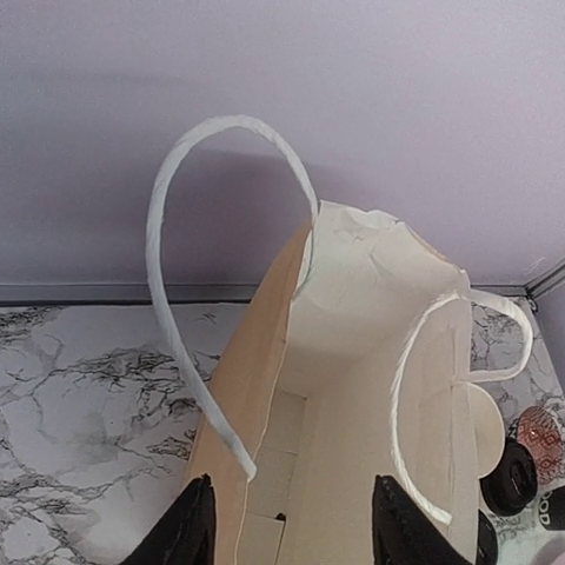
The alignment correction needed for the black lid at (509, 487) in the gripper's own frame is 22.1 cm to the right and 23.1 cm down.
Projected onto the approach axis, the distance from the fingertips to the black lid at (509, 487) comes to 15.3 cm.
